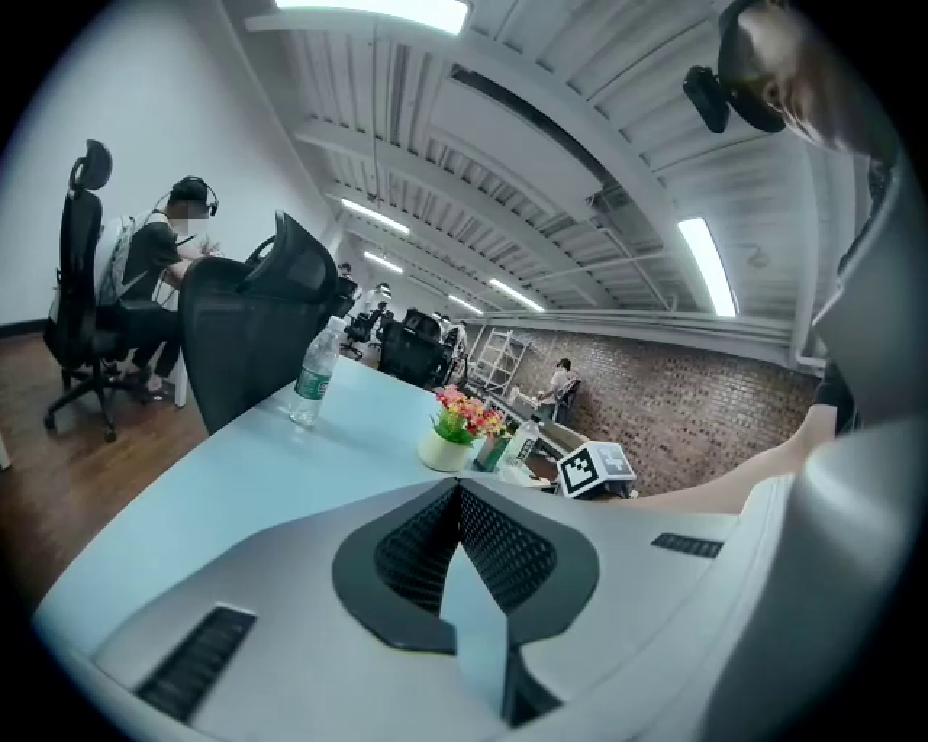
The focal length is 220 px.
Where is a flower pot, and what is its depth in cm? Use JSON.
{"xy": [440, 454], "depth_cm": 48.1}
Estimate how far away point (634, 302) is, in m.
2.993
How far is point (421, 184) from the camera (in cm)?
215.7
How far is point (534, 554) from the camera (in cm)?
5.5
